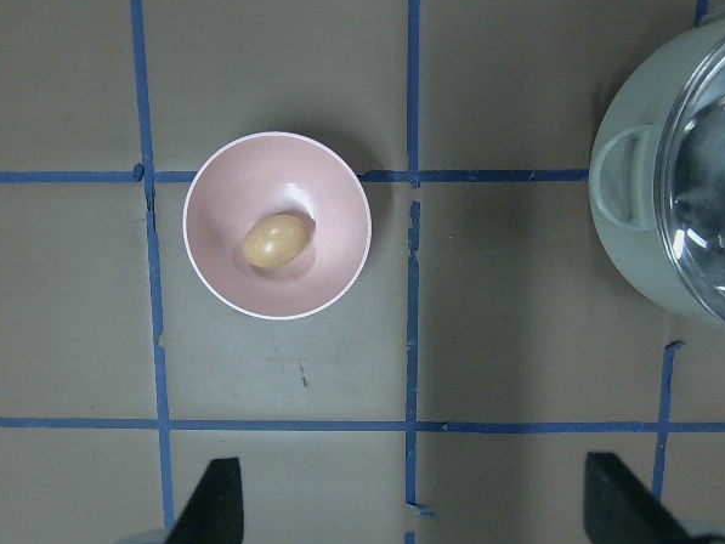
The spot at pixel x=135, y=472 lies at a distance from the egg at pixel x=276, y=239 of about 0.28 metres.
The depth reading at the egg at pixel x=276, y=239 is 0.47 metres.
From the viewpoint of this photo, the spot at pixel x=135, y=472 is 0.56 metres away.
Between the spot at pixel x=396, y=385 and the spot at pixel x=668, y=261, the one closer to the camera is the spot at pixel x=668, y=261.
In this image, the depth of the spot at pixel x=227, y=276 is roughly 0.48 metres.
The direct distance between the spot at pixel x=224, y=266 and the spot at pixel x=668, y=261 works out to 0.34 metres.
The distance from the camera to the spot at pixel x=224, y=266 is 0.48 metres.
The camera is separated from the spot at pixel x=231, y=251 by 0.50 metres.
